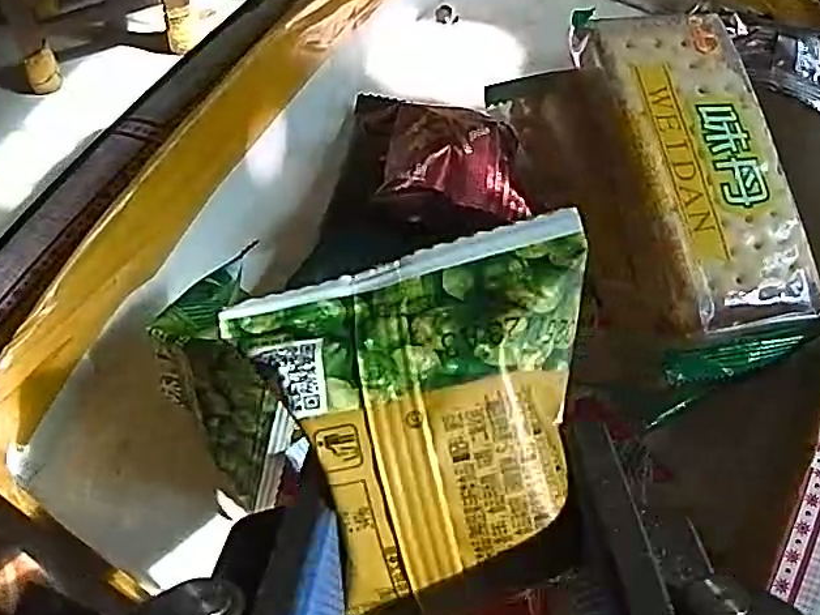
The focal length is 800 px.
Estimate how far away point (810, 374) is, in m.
0.214
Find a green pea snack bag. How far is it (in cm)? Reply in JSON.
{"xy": [423, 372], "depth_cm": 10.4}
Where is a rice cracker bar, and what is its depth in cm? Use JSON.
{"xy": [684, 119], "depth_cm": 21.2}
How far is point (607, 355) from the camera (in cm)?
22.1
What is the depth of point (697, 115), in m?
0.214
